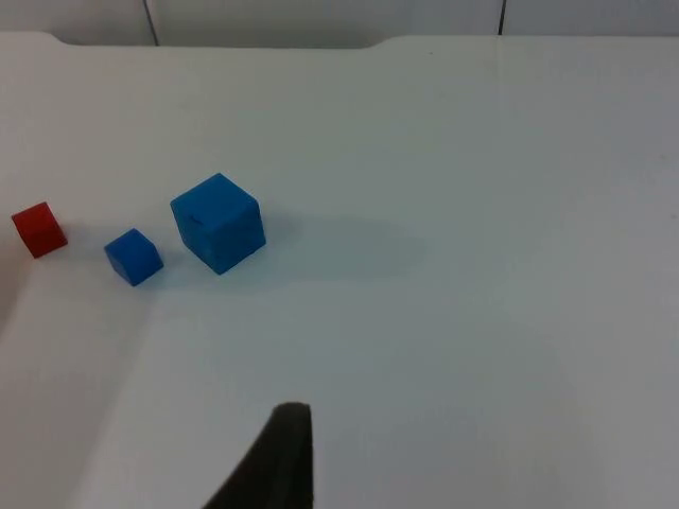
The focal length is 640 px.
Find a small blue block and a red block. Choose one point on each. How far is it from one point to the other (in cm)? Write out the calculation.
Small blue block: pixel (133, 255), depth: about 49.4 cm
Red block: pixel (38, 228), depth: about 52.0 cm
Gap in the image plane: about 8.5 cm
Depth gap = 52.0 - 49.4 = 2.6 cm
Straight-line distance = sqrt(gap in the image plane^2 + depth gap^2) = sqrt(8.5^2 + 2.6^2) = 8.9 cm
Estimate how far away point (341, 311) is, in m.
0.483
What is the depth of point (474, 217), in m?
0.541
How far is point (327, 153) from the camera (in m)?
0.606
